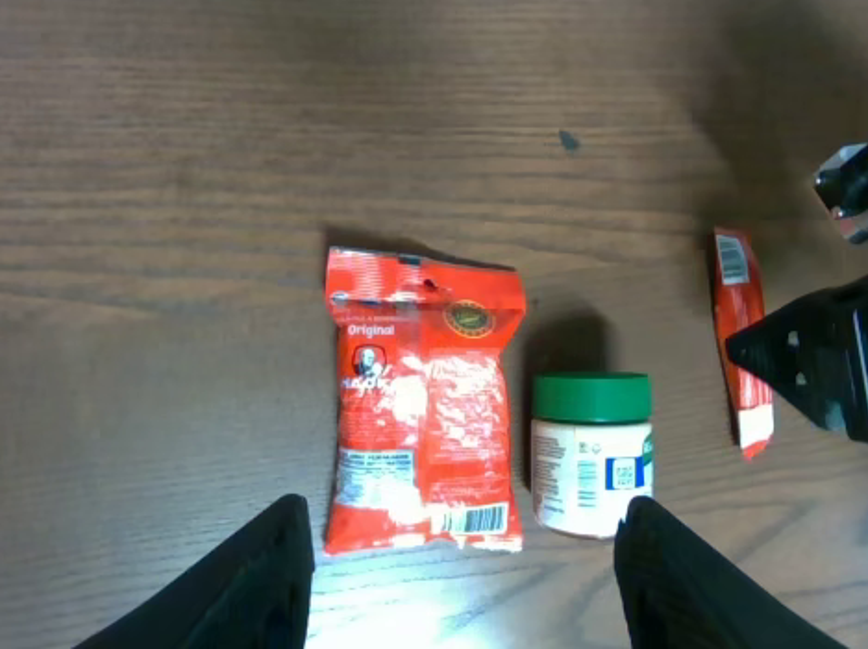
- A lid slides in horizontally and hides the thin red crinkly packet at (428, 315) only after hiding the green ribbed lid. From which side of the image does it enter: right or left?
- right
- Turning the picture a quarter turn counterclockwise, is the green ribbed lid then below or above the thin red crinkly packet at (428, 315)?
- above
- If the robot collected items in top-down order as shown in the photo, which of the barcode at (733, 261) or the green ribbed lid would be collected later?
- the green ribbed lid
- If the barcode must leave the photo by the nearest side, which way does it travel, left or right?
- right
